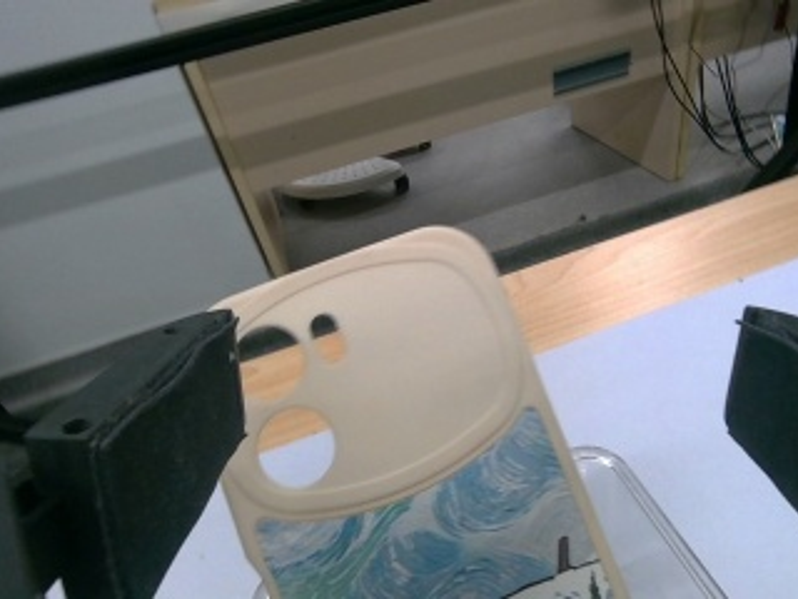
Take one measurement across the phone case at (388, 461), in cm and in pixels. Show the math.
Actual size: about 8.0 cm
Edges: (235, 519), (548, 402)
Size in the image = sqrt((548 - 235)^2 + (519 - 402)^2) = 334 px
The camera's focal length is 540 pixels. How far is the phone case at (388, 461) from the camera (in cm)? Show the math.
Depth = focal length * actual size / size in the image = 540 * 8.0 / 334 = 12.9 cm
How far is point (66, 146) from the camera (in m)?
1.075
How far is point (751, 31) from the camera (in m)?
1.424
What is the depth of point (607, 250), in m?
0.374
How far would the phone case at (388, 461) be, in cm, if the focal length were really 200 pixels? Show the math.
Depth = focal length * actual size / size in the image = 200 * 8.0 / 334 = 4.8 cm
